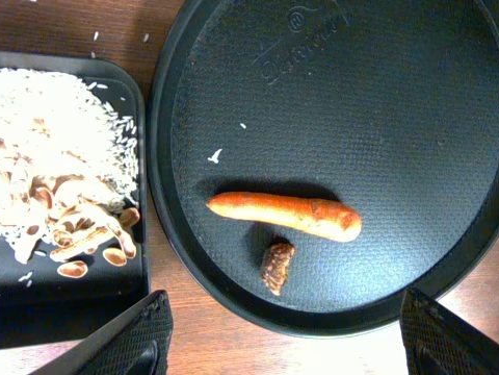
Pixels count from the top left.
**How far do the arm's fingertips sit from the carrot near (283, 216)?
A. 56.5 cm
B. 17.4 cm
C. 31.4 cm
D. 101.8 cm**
B. 17.4 cm

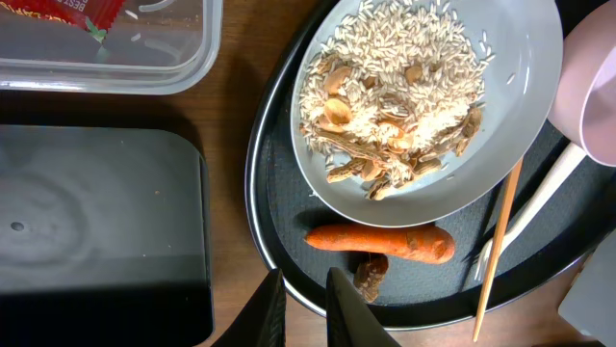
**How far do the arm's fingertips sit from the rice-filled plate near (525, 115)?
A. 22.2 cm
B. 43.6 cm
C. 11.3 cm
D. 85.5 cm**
A. 22.2 cm

